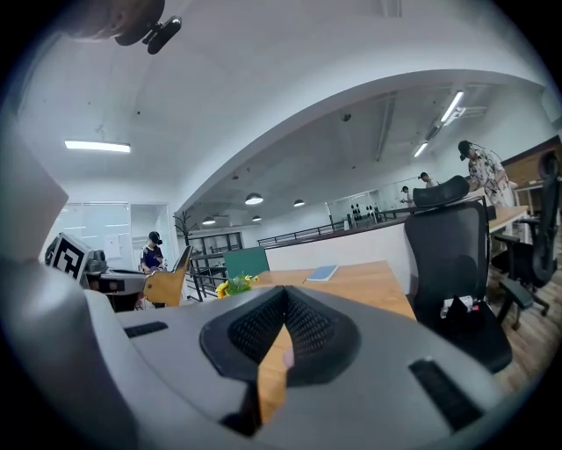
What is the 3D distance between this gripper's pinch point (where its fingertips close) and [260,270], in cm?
123.7

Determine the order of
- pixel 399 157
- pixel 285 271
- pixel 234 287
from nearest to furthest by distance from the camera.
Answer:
pixel 234 287
pixel 285 271
pixel 399 157

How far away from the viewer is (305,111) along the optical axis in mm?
1014

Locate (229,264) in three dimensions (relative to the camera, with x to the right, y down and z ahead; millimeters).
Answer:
(-660, 511, 1501)

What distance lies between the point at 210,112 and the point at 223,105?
0.435 meters

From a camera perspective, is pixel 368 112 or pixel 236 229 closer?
pixel 368 112

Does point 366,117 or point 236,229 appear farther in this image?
point 236,229

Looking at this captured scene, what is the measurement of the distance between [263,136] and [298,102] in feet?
1.632

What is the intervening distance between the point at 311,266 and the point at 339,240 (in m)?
0.301

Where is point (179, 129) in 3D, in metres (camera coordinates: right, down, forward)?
(-2.234, -1.978, 2.045)

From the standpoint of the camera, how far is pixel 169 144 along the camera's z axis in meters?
2.301

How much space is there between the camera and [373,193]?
158.97 inches

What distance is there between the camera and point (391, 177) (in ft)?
12.276

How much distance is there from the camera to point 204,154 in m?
1.963

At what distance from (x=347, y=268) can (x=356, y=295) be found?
334 millimetres

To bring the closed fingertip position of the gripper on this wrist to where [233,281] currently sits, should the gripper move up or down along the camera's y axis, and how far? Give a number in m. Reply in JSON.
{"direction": "down", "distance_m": 0.223}

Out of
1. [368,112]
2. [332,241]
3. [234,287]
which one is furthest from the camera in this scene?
[368,112]

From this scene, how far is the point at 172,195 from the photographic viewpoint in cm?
271.2

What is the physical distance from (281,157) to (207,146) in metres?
2.295

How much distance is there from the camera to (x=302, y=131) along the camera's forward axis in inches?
113.24

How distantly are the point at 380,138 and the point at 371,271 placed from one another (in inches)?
182.07

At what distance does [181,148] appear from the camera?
2575 millimetres

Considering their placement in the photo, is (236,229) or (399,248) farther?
(236,229)

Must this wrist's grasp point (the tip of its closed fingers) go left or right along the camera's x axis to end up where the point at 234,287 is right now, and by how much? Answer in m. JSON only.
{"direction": "left", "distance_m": 0.219}

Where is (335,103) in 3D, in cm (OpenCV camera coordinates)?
(47.8, -109.4, 92.9)

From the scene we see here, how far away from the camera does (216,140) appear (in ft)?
5.730

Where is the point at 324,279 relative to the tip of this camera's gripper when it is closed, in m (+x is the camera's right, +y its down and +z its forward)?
(0.243, 0.279, 0.612)
